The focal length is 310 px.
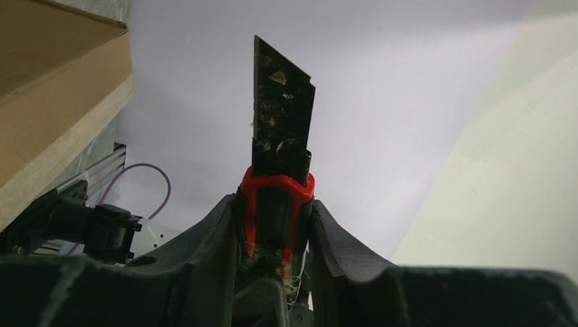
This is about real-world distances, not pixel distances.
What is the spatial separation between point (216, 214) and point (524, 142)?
3.313ft

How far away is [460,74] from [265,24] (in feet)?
1.624

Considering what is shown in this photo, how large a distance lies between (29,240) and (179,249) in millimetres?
535

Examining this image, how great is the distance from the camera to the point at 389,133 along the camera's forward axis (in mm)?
818

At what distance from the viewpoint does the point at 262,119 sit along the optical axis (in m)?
0.104

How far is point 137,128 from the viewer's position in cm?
76.9

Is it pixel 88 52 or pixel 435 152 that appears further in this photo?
pixel 435 152

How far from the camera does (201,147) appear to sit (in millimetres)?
794

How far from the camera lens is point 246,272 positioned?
0.491ft

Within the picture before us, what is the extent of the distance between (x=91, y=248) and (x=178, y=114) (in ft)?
1.216

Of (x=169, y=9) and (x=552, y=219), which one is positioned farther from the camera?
(x=552, y=219)

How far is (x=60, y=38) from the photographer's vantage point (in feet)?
0.649

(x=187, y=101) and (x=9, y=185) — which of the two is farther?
(x=187, y=101)

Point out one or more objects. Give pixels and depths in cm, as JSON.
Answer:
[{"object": "red-and-black utility knife", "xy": [282, 122], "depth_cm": 10.2}]

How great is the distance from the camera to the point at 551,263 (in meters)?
1.010

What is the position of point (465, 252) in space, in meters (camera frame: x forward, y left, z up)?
(0.970, -0.552, -0.280)

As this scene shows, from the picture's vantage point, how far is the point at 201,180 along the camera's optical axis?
823 mm

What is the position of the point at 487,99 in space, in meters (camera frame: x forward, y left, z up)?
(0.810, -0.518, 0.166)
